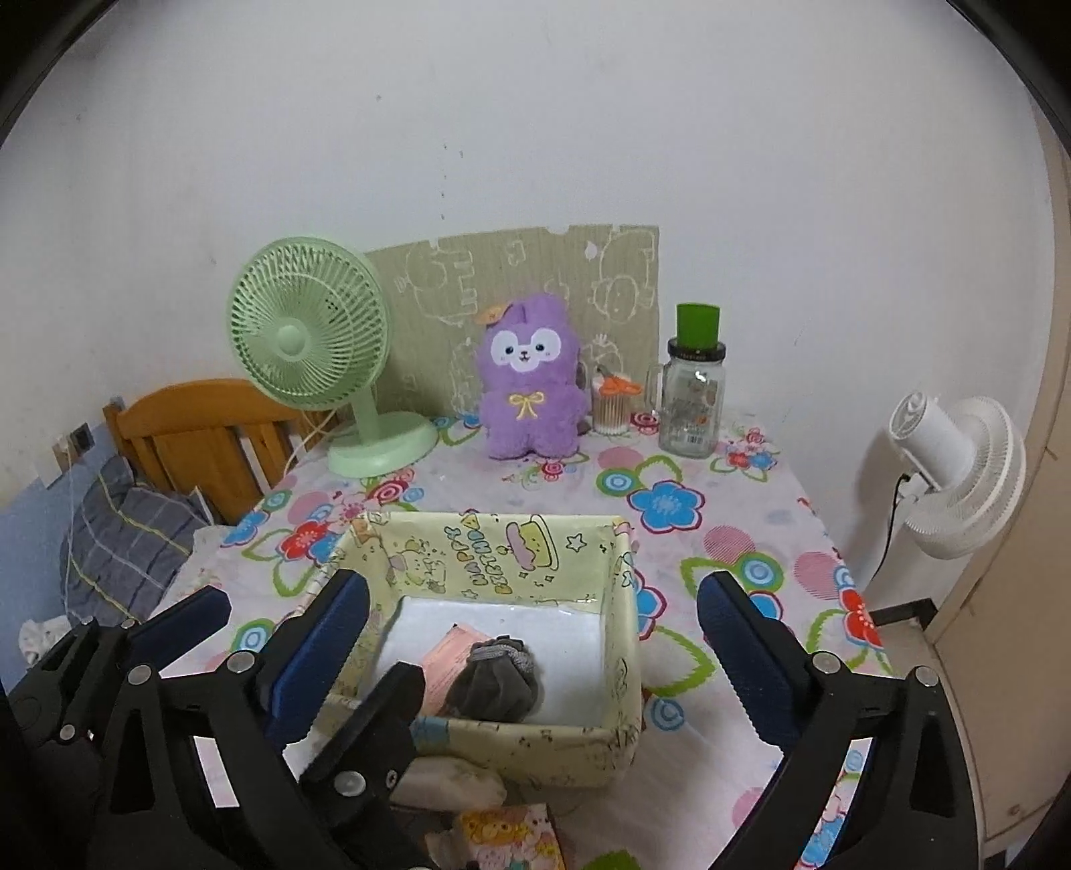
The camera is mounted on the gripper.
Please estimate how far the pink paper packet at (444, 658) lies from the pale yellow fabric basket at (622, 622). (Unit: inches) around 5.6 inches
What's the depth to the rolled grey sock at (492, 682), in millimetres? around 225 millimetres
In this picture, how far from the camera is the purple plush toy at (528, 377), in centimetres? around 50.6 centimetres
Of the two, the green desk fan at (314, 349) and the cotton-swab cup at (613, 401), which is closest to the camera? the green desk fan
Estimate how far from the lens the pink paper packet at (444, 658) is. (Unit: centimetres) around 26.7 centimetres
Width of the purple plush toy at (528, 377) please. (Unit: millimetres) around 129 millimetres
